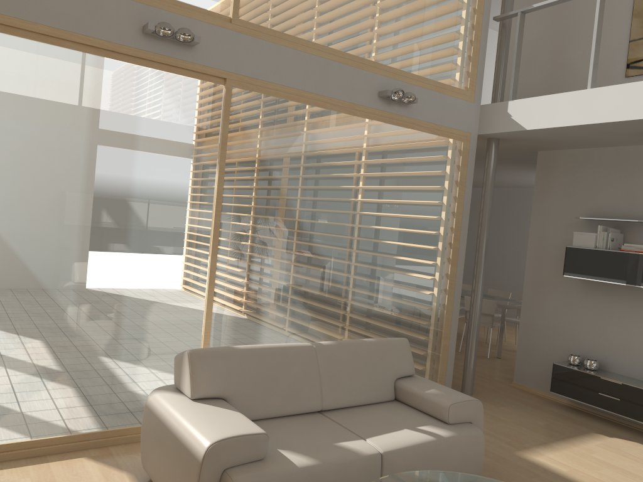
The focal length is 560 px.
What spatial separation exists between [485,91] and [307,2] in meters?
6.45

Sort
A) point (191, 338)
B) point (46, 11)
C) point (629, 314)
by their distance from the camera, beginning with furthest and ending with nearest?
point (629, 314) > point (191, 338) > point (46, 11)

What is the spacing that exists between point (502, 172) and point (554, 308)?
317cm

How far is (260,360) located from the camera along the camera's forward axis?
347 centimetres

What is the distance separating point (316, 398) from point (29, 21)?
2918 millimetres

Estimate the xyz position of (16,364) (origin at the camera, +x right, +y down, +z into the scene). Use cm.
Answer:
(-191, 77, 348)

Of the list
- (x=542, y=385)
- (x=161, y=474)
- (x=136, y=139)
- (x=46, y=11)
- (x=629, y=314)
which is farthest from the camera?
(x=542, y=385)

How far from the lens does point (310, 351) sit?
371cm

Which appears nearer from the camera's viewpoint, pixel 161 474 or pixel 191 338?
pixel 161 474

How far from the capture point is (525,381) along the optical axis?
6289 mm

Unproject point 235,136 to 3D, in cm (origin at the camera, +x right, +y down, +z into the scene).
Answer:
(-64, -78, 416)

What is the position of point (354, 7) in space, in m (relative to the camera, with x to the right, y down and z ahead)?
(0.28, -1.96, 4.67)

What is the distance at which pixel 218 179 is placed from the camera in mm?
4109

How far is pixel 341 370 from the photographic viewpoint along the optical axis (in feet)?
12.4

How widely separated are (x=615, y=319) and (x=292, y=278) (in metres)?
3.31

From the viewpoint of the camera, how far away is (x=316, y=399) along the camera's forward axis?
361 cm

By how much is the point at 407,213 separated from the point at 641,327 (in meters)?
2.49

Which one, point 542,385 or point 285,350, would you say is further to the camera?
point 542,385

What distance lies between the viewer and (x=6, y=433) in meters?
3.48

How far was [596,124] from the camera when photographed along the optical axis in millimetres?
4682

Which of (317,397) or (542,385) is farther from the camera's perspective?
(542,385)

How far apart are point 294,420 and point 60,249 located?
1840 millimetres

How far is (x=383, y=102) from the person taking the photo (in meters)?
4.93
